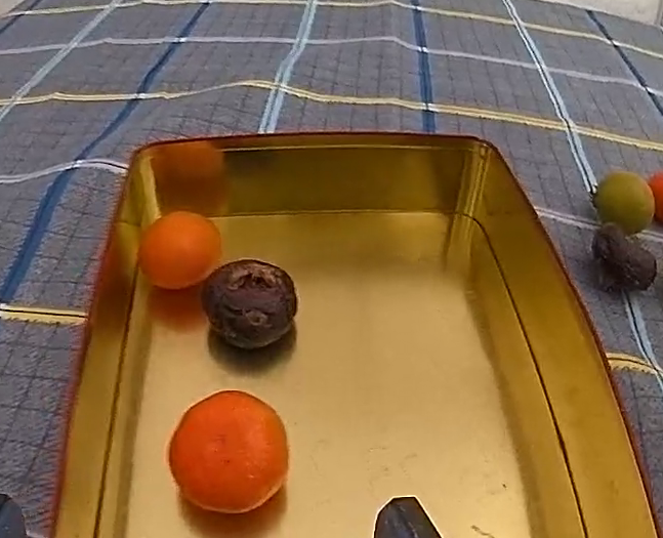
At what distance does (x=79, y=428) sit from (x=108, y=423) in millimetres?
40

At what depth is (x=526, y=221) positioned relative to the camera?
0.27m

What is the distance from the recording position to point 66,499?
0.16 m

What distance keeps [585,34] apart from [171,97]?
43.3 centimetres

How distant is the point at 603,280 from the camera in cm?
30.1

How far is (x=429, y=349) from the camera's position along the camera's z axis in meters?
0.27

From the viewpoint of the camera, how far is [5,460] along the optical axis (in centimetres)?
20.7

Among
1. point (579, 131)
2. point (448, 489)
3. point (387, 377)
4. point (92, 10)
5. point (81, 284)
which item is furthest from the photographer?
point (92, 10)

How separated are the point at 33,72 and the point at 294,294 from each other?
0.36 meters

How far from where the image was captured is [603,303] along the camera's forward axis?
29.4 centimetres

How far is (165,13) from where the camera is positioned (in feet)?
1.85

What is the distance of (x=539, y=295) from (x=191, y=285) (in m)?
0.15

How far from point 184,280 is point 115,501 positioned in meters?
0.10

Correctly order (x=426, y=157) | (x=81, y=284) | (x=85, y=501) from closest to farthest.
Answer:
(x=85, y=501) < (x=81, y=284) < (x=426, y=157)

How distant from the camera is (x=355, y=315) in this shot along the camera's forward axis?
27.8 cm

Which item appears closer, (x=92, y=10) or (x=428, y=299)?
(x=428, y=299)

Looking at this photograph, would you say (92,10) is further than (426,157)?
Yes

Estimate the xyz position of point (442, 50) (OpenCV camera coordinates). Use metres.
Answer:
(0.099, -0.184, 0.508)

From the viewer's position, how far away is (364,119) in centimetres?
40.8

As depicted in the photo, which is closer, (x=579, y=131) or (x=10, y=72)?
(x=579, y=131)

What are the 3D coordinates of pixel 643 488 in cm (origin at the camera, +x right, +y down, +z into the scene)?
(9.8, 6.2, 16.8)

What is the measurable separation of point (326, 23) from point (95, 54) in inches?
8.08

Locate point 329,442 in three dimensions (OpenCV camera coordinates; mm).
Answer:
(0, 64, 229)
